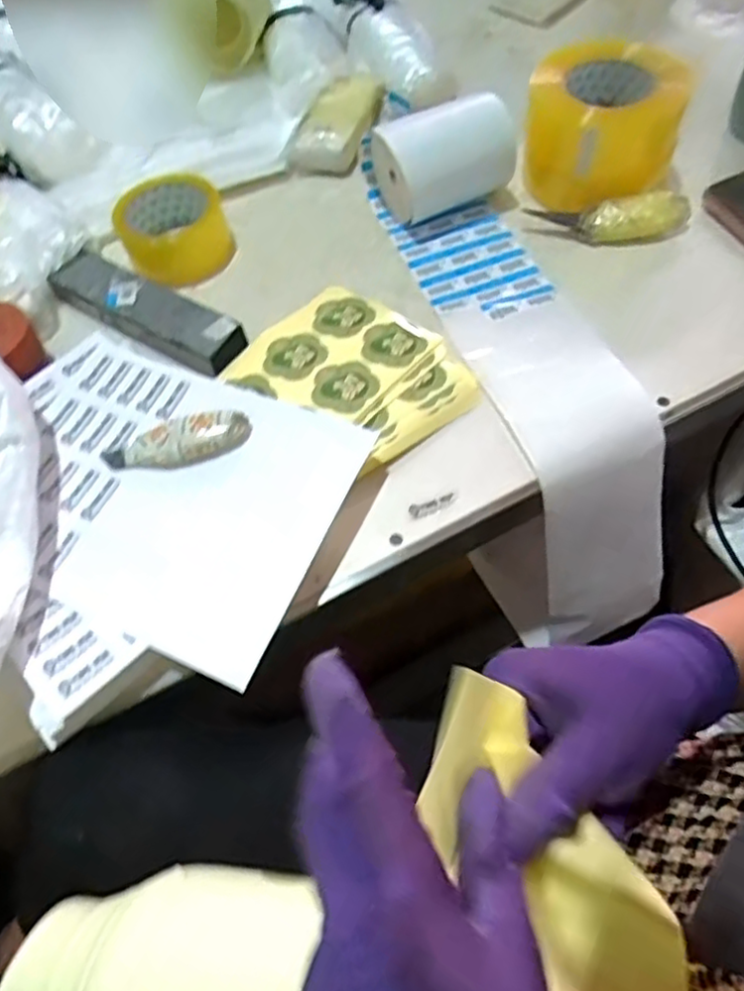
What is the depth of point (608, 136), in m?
0.582
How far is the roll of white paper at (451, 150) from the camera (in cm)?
64.5
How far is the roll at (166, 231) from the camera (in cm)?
64.5
